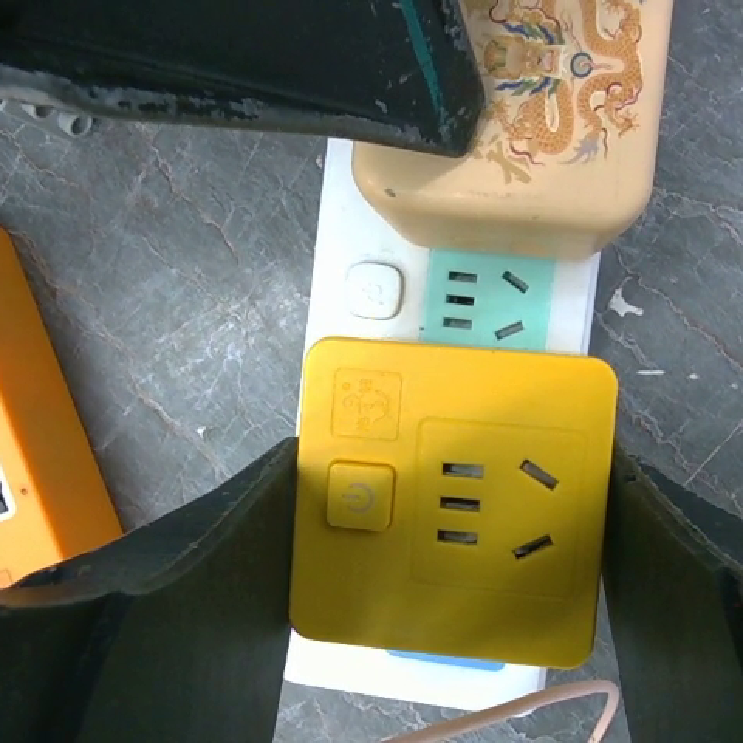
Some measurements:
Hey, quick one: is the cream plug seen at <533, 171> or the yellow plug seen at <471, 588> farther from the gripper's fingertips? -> The cream plug
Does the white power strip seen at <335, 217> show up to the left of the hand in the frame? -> Yes
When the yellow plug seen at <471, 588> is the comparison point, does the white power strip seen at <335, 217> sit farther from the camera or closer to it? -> Farther
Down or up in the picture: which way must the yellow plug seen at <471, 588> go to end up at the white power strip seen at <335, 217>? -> Up
